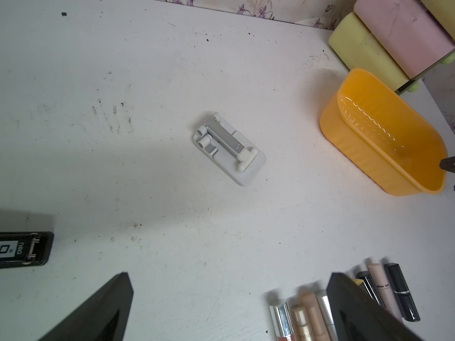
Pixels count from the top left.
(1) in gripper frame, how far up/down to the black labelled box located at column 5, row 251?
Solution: Down by 5.0 cm
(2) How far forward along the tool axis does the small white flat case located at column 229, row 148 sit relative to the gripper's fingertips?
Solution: 21.3 cm
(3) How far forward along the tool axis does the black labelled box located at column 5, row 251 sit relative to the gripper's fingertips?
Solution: 6.4 cm
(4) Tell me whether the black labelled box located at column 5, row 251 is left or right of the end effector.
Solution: Left
